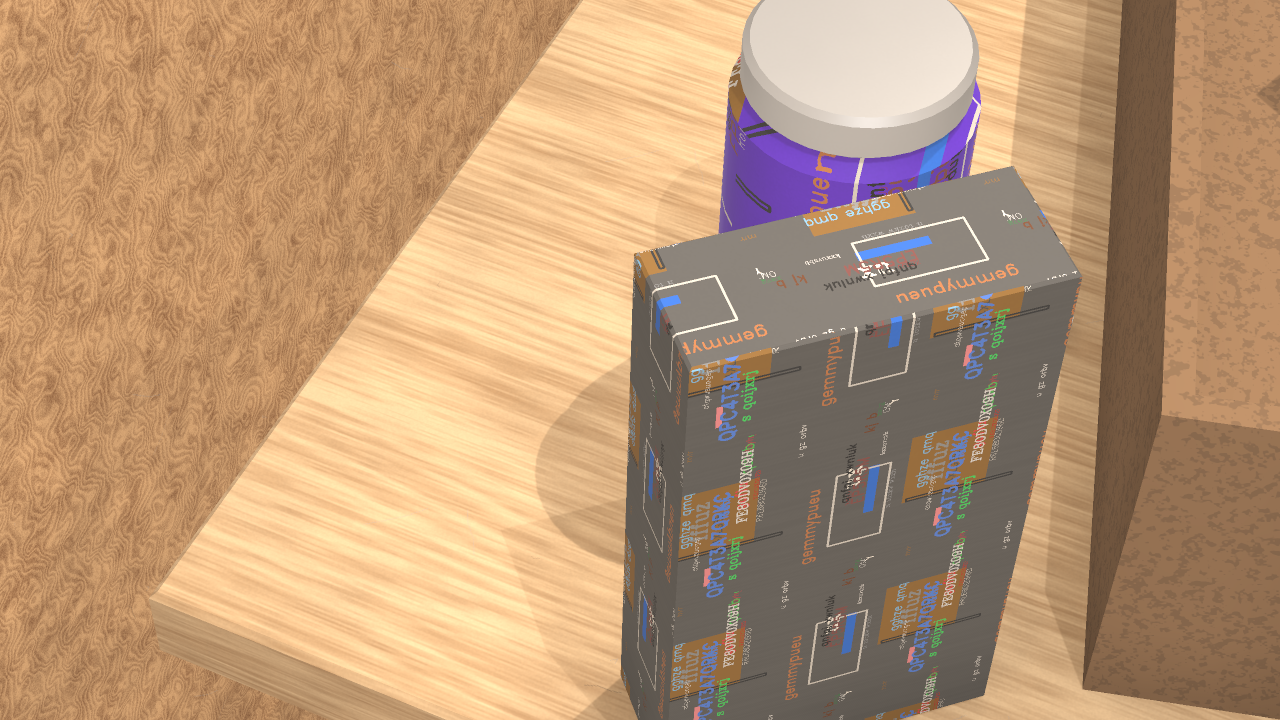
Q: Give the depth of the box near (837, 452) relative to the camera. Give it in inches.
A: 22.5 inches
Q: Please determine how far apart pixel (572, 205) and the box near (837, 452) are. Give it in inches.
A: 9.9 inches
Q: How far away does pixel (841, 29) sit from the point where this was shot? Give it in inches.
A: 26.5 inches
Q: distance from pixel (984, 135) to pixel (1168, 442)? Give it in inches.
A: 9.8 inches
